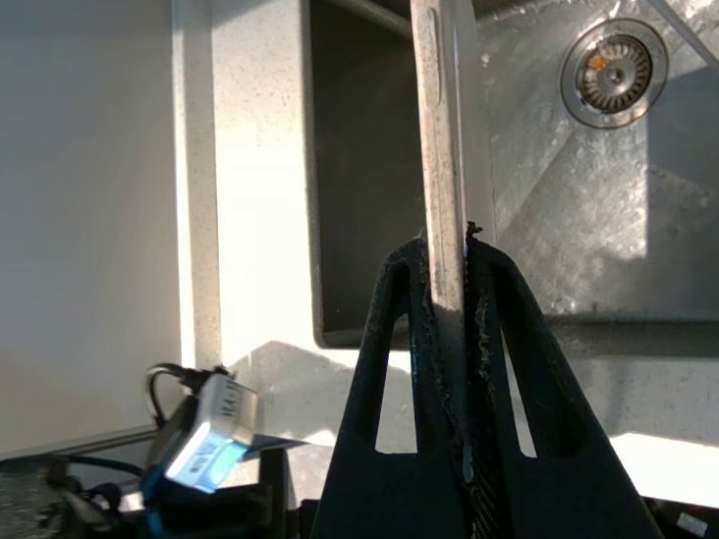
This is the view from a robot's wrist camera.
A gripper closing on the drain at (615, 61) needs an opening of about 11 cm.
